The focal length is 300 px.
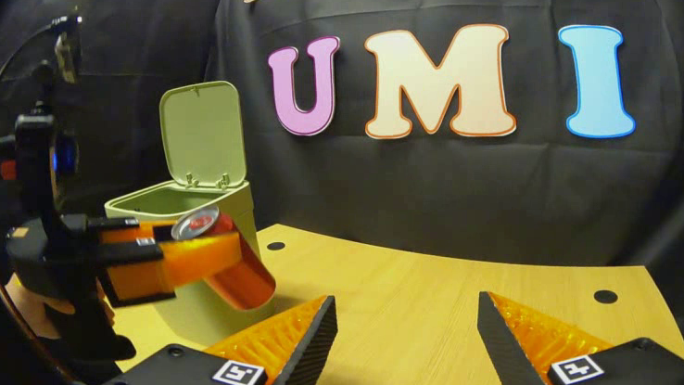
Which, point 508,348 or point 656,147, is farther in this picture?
point 656,147

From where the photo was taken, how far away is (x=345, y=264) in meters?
0.682

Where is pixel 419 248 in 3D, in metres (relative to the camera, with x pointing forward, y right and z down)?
(0.720, 0.190, 0.163)

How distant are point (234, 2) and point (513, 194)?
122.2cm

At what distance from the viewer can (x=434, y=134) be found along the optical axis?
2.056 feet

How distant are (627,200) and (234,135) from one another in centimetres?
81.2

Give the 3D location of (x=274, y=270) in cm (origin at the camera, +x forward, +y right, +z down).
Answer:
(67.7, -16.7, 21.0)

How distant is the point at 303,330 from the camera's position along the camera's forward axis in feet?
0.396

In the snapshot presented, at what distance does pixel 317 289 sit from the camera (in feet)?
1.935

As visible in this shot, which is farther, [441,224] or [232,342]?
[441,224]

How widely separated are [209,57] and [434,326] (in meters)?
1.203

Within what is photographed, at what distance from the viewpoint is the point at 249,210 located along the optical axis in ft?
1.640

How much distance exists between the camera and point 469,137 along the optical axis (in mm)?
584

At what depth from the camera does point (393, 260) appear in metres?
0.679

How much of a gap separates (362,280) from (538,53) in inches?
26.63

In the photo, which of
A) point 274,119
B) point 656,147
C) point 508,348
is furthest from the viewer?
point 274,119

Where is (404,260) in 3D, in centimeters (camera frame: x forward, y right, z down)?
(67.2, 14.1, 18.4)

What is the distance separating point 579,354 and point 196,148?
1.971 feet

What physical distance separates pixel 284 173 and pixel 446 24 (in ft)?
2.134

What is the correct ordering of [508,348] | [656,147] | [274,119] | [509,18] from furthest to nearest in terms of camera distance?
[274,119]
[509,18]
[656,147]
[508,348]

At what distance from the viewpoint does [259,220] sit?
1012 mm

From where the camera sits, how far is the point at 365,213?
0.778 m

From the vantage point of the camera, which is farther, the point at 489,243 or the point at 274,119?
the point at 274,119
